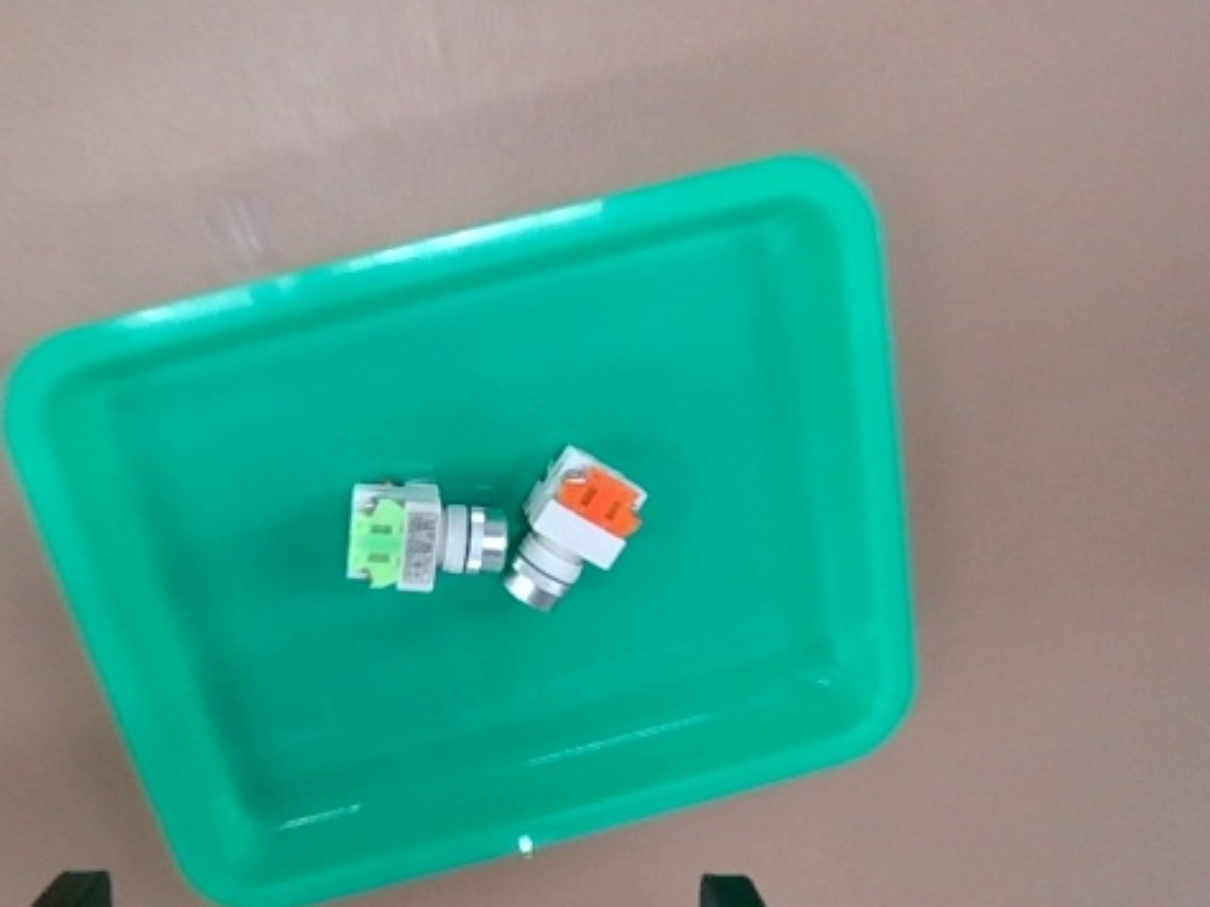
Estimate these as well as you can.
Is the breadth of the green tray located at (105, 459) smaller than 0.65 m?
yes
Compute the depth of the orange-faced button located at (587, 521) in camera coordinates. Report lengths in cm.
about 40.0 cm
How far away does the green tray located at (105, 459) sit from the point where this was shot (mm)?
about 391 mm
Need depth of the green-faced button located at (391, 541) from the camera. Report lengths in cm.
about 38.5 cm
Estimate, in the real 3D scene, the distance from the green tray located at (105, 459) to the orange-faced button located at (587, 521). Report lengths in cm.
about 19.4 cm
